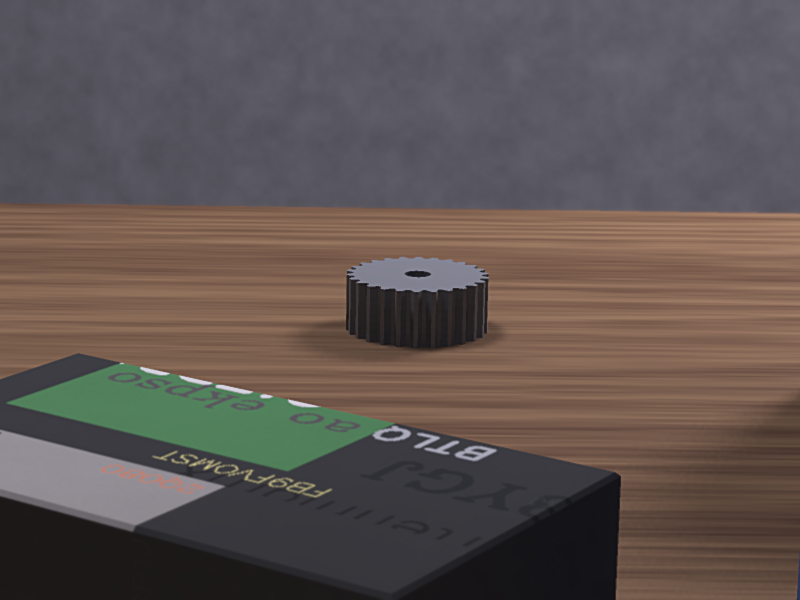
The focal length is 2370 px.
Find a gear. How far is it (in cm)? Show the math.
Position in the image: (417, 302)
Edge pixels: (346, 302), (487, 302)
Size in pixels = 487 - 346 = 141 px
Actual size ≈ 4.5 cm
Distance = focal length · actual size / size in pixels = 2370 · 4.5 / 141 = 75.6 cm
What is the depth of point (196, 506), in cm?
37.5
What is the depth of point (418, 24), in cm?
359.4
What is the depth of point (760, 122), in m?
3.483
